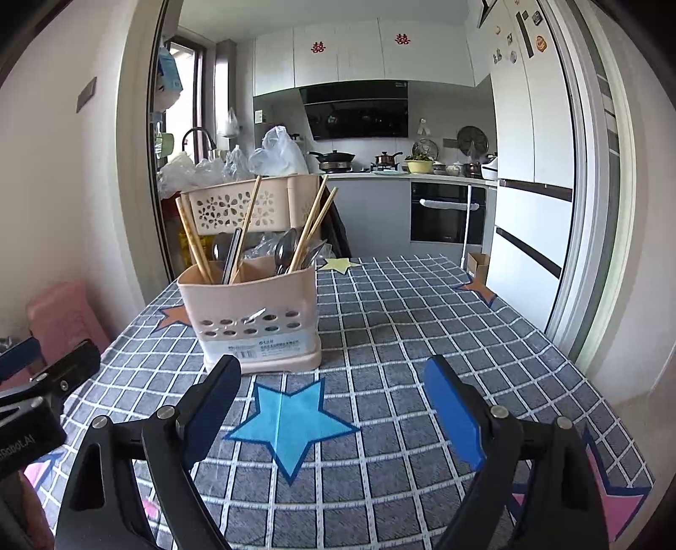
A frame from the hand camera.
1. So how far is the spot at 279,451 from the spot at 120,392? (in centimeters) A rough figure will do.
25 cm
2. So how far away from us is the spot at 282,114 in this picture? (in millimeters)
2029 mm
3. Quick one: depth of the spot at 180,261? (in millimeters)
820 mm
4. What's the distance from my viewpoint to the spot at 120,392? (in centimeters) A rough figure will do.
25 cm
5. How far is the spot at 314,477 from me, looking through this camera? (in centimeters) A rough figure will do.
18 cm
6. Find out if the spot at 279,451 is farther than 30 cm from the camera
no
